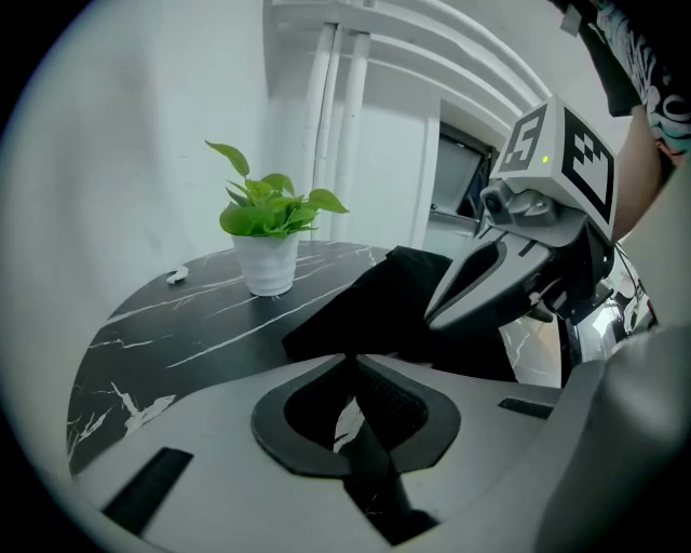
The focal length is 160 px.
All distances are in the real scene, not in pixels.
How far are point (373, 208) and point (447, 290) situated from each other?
948 millimetres

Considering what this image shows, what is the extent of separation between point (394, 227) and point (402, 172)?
14.37 inches

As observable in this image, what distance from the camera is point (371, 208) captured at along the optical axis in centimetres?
96.3

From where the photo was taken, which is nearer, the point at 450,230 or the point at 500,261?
the point at 500,261

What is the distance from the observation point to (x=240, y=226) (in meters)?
0.190

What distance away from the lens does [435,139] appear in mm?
839

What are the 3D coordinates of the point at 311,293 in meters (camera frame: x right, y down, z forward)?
(-0.061, 0.028, 0.270)

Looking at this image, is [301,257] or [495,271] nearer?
[495,271]

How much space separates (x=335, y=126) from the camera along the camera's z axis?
2.053 ft

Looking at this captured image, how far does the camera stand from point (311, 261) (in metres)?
0.410

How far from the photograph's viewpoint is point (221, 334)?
15.9 centimetres

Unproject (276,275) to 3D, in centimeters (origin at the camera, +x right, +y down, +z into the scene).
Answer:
(-10.5, -0.1, 23.1)

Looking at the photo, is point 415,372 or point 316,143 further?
point 316,143

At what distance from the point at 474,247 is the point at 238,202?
0.287 m

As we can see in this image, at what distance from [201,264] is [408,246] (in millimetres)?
1163

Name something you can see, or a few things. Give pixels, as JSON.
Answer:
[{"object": "bag", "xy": [378, 304]}]

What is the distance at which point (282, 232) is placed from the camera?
0.169 m

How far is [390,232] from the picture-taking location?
1.064m
